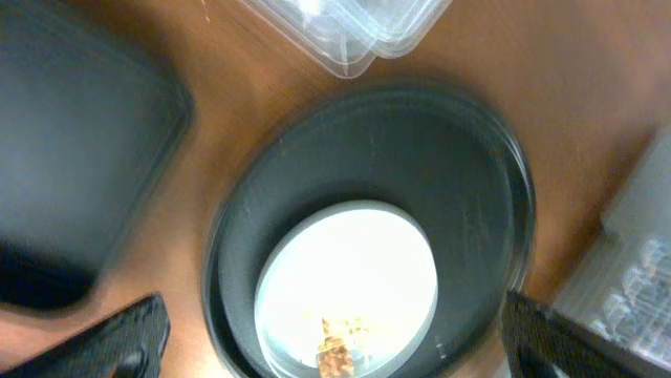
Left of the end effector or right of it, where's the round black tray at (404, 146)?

right

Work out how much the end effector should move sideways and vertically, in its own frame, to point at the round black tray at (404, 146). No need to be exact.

0.07 m right / 0.04 m down

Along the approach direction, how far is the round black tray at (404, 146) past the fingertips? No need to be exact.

roughly 0.24 m

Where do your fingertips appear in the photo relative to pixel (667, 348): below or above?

above

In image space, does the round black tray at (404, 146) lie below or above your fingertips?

above

